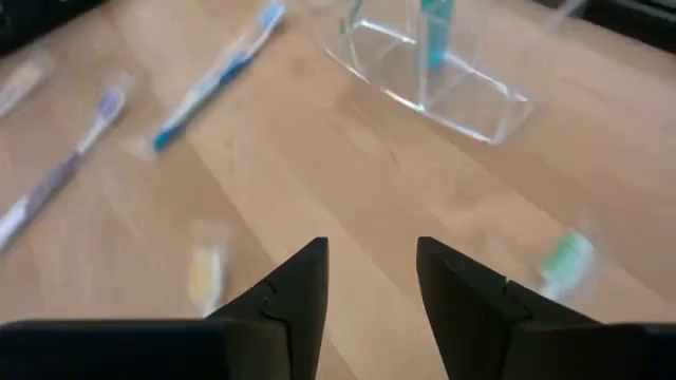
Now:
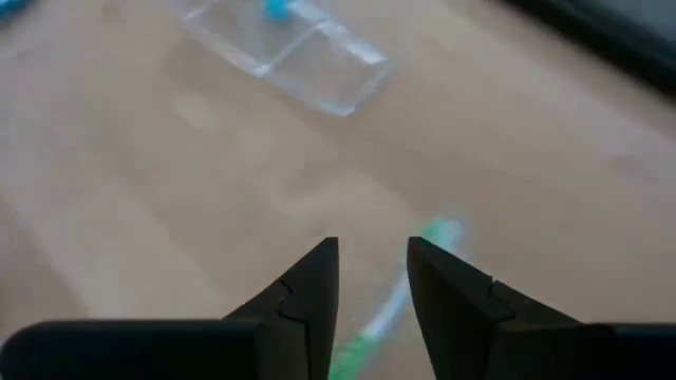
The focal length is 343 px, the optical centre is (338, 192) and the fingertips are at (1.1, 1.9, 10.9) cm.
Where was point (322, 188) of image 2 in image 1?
[477, 203]
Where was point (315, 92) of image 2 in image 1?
[468, 125]
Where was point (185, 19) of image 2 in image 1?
[356, 72]
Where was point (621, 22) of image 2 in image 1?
out of view
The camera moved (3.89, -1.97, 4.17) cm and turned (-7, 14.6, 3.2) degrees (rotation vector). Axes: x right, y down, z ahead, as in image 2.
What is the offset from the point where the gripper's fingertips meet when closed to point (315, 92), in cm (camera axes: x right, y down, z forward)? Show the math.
Match in image 1: (468, 125)
Lens distortion: small
Without the rotation = (468, 125) rotated by (7, -14.6, -3.2) degrees = (373, 81)
Disparity in x = 373 - 315 = 58 px
Pixels from centre = 373 - 338 = 35 px
Depth = (focal length · move right - pixels from centre · move ahead) / disparity = (343 · 3.89 - 35 · 4.17) / 58 = (1334.27 - 145.95) / 58 = 1188.32 / 58 = 20.5 cm
Right of the camera = (x - centre x) · depth / focal length = (315 - 338) · 20.5 / 343 = -1.4 cm
Down from the camera = (y - centre y) · depth / focal length = (92 - 192) · 20.5 / 343 = -6.0 cm
From the fingertips = (right, down, depth) - fingertips = (-1.4, -6.0, 20.5) - (1.1, 1.9, 10.9) = (-2.5, -7.9, 9.6) cm
Between the fingers? no
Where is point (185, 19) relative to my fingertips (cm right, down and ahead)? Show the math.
Match in image 1: (356, 72)
Lens distortion: small
Without the rotation = (356, 72) rotated by (7, -14.6, -3.2) degrees = (258, 21)
Disparity in x = 258 - 185 = 73 px
Pixels from centre = 258 - 338 = -80 px
Depth = (focal length · move right - pixels from centre · move ahead) / disparity = (343 · 3.89 - (-80) · 4.17) / 73 = (1334.27 - (-333.6)) / 73 = 1667.87 / 73 = 22.8 cm
Right of the camera ≈ -10.3 cm
Down from the camera ≈ -11.7 cm
From the fingertips = (right, down, depth) - fingertips = (-10.3, -11.7, 22.8) - (1.1, 1.9, 10.9) = (-11.4, -13.6, 11.9) cm
Between the fingers? no
